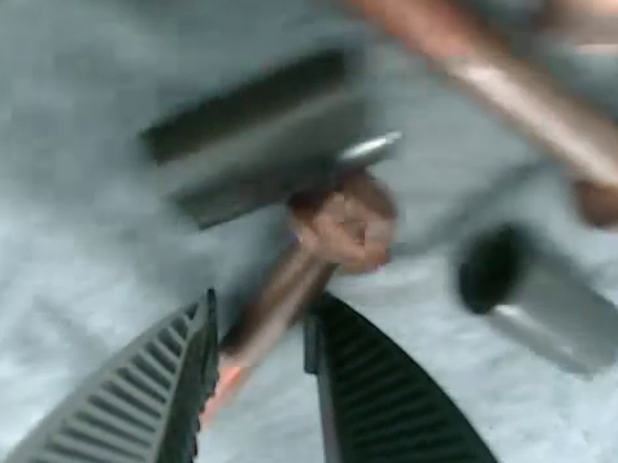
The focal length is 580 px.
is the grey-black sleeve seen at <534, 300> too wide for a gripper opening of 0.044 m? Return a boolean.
False
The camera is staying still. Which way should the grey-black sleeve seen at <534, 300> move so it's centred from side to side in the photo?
Left
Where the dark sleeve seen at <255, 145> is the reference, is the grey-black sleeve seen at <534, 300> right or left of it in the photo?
Right
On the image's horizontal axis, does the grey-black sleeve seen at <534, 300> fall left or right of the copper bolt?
Right
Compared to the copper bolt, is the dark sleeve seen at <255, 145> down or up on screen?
Up
